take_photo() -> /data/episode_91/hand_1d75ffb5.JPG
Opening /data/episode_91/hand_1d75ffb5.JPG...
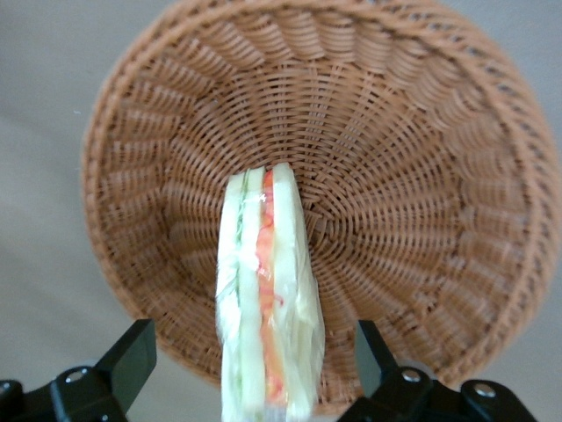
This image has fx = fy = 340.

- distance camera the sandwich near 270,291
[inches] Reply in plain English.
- Roughly 7.4 inches from the viewpoint.
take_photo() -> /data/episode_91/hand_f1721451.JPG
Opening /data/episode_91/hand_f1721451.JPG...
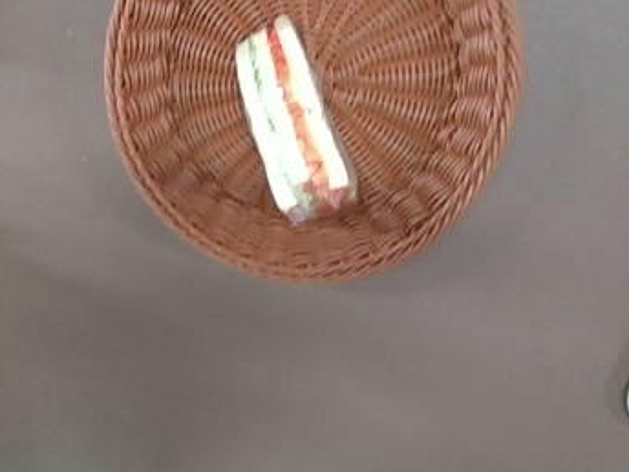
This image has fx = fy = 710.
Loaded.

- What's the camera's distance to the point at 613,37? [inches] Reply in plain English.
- That's 21.6 inches.
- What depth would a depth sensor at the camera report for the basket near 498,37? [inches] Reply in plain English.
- It's about 19.6 inches away.
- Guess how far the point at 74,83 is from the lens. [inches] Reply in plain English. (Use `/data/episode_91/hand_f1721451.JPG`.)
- Maybe 22.8 inches.
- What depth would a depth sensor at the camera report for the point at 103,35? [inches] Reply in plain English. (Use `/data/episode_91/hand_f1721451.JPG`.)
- That's 22.4 inches.
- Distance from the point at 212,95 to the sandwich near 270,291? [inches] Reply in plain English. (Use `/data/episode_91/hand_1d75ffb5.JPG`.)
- 5.4 inches or so.
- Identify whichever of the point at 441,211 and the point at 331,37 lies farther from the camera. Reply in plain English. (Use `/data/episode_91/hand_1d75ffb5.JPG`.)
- The point at 441,211 sits farther back.
